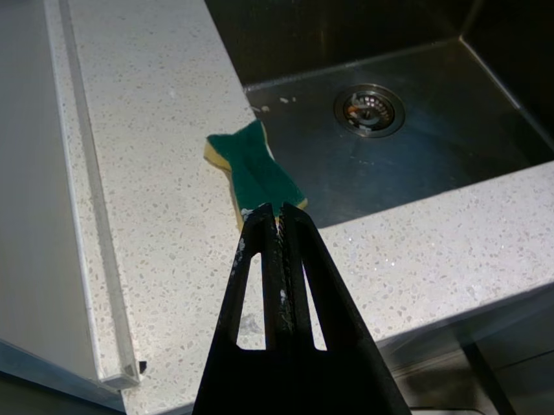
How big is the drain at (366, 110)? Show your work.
Real size ≈ 11.2 cm
Endpoints: (334, 110), (403, 110)
Size in the image = 403 - 334 = 69 px
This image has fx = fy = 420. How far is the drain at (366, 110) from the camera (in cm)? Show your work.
Depth = focal length × real size / size in the image = 420 × 11.2 / 69 = 68.2 cm
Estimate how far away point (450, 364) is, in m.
1.08
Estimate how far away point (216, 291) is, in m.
0.30
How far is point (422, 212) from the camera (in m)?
0.34
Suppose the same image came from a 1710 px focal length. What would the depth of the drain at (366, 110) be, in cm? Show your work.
Depth = focal length × real size / size in the image = 1710 × 11.2 / 69 = 277.6 cm
